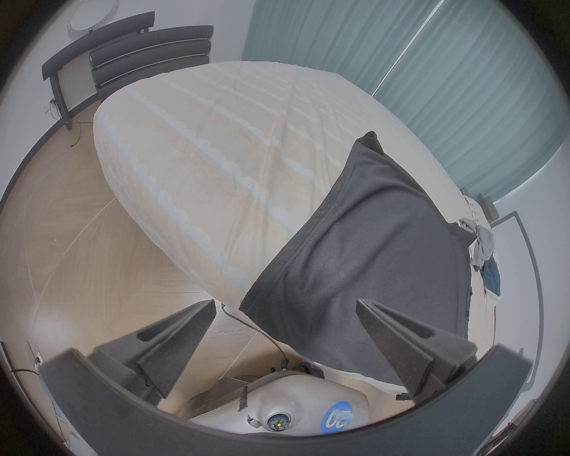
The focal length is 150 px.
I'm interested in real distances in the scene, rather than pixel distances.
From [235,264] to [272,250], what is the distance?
0.036 m

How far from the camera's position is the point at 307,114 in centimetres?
27.4

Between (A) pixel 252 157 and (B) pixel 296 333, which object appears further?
(A) pixel 252 157

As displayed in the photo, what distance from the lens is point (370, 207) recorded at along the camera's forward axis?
20.4cm

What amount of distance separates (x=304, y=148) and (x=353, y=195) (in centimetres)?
10.0

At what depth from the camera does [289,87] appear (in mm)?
326

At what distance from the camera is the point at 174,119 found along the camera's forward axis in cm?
16.1

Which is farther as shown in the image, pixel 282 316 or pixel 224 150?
pixel 224 150

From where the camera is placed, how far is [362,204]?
0.199m

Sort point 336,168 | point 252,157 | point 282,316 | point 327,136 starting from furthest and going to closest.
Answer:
point 327,136 → point 336,168 → point 252,157 → point 282,316

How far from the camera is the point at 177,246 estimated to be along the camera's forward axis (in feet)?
0.466

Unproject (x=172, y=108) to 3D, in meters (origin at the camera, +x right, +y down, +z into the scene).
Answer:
(-0.174, -0.186, 0.168)

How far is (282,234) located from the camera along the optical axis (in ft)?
0.489

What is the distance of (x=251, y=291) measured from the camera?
0.125 metres

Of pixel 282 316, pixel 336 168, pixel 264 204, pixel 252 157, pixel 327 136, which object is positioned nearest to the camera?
pixel 282 316

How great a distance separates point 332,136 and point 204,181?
25.0 cm

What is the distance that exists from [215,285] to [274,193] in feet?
0.372

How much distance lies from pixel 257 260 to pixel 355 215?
133 mm

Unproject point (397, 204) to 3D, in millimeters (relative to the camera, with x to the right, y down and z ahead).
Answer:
(208, -44, 241)

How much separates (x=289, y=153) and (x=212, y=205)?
0.125 m

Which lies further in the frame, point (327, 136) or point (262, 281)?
point (327, 136)

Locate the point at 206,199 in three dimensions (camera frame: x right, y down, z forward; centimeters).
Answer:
(-7.5, -2.8, 13.9)

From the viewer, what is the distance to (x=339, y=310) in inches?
5.27
